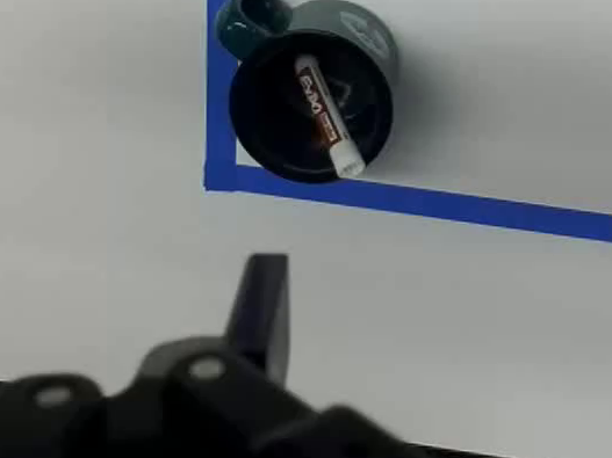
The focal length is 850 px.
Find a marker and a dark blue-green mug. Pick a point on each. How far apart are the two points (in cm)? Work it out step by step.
Marker: pixel (326, 118), depth ≈ 53.8 cm
Dark blue-green mug: pixel (261, 130), depth ≈ 55.5 cm
Difference across the image ≈ 4.3 cm
Depth difference = 55.5 - 53.8 = 1.7 cm
Straight-line distance = sqrt(difference across the image^2 + depth difference^2) = sqrt(4.3^2 + 1.7^2) = 4.6 cm
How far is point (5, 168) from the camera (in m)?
0.689
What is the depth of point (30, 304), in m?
0.751
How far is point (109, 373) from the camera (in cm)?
77.6
